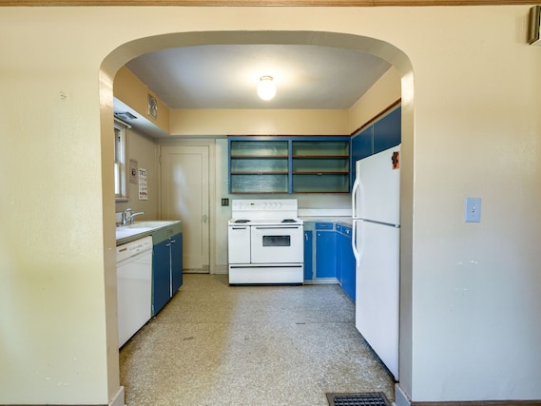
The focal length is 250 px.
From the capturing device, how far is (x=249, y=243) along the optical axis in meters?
3.43

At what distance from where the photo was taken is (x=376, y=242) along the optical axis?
1.81 metres

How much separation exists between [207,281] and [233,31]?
3.19 metres

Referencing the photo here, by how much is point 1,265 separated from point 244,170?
290 centimetres

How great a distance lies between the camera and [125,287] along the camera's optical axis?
1.95 metres

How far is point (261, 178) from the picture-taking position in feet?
12.9

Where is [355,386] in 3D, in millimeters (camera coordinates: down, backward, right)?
(1192, -1643, 545)

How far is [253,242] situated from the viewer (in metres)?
3.43

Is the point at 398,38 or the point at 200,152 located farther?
the point at 200,152

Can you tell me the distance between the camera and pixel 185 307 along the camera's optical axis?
2.74 meters

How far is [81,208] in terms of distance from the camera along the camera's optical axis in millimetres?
1227

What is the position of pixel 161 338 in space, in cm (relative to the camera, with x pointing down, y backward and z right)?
(118, -213, -96)

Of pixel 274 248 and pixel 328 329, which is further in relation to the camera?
pixel 274 248

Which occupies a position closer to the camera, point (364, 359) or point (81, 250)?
point (81, 250)

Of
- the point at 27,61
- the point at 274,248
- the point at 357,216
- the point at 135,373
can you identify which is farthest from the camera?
the point at 274,248

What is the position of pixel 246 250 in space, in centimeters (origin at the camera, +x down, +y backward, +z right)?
(66, -343, -34)

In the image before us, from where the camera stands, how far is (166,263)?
2728 mm

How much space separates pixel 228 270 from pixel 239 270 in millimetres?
378

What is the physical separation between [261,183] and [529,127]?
2988 millimetres

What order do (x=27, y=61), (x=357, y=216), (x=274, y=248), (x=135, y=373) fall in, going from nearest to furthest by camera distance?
(x=27, y=61) → (x=135, y=373) → (x=357, y=216) → (x=274, y=248)

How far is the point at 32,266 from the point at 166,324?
4.68ft

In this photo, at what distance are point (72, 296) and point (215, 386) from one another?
1.03 meters

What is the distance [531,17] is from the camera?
1302 millimetres
